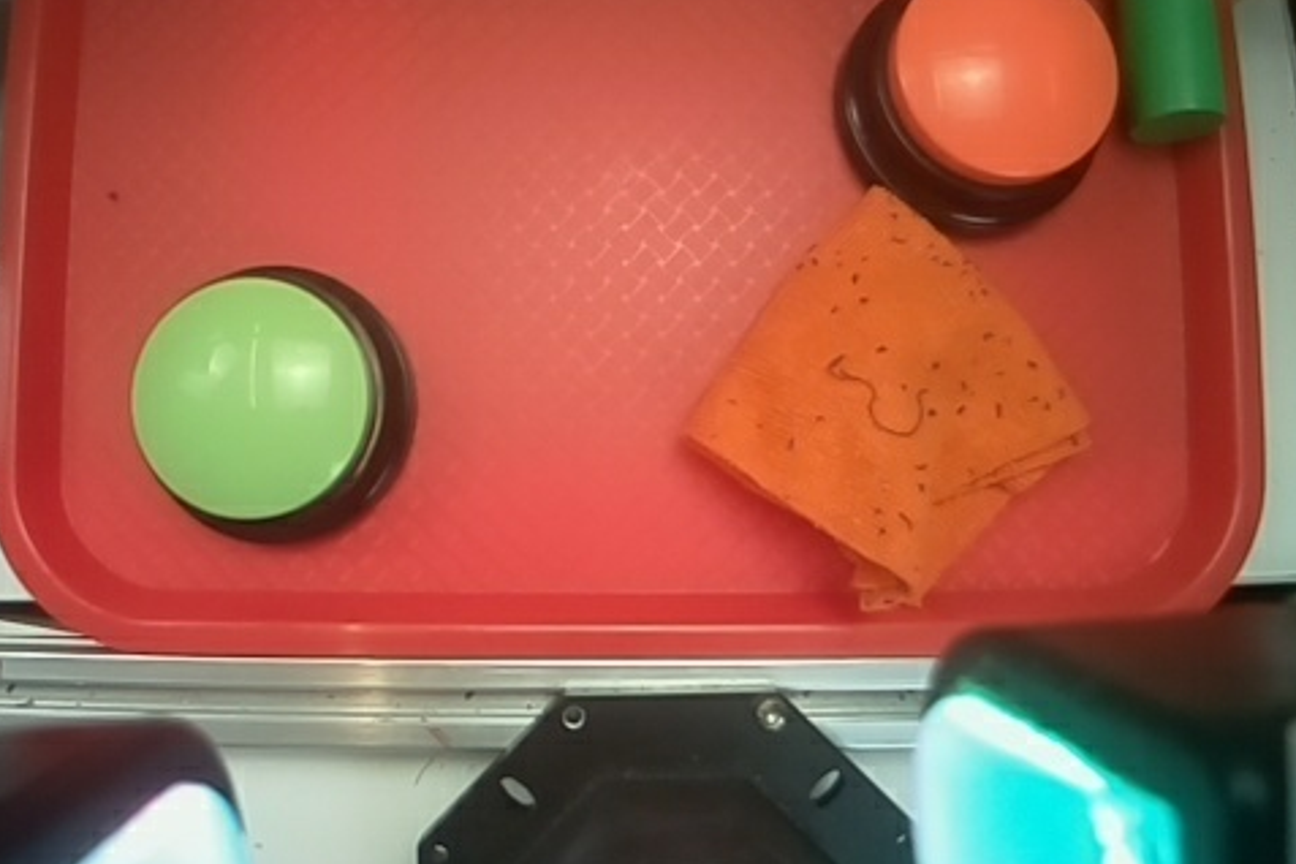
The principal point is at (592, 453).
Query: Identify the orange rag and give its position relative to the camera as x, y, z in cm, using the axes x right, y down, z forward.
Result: (8.5, -1.7, 25.4)
